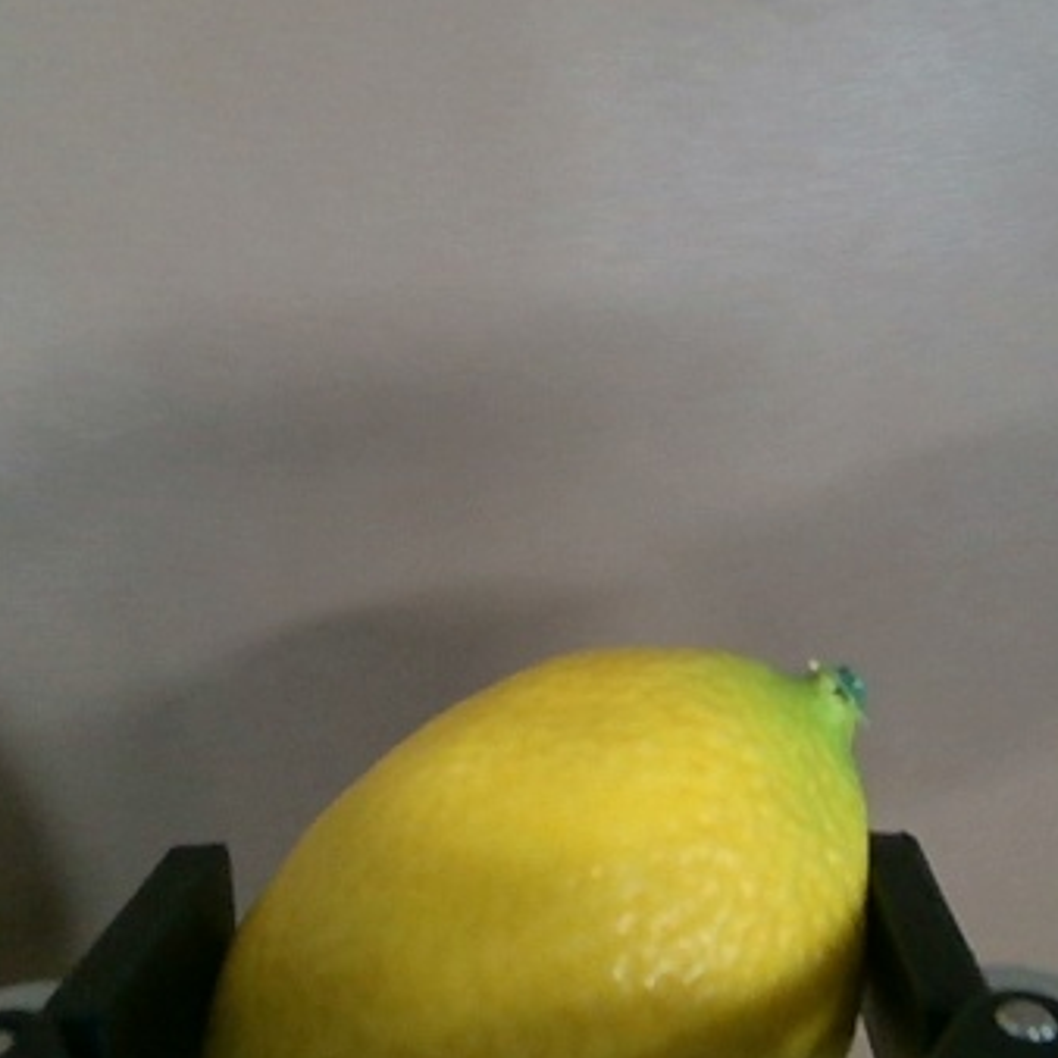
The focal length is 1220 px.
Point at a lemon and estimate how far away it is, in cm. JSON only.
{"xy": [558, 946], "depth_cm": 11.3}
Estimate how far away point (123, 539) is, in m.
0.242
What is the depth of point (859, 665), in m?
0.249
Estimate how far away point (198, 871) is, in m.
0.142
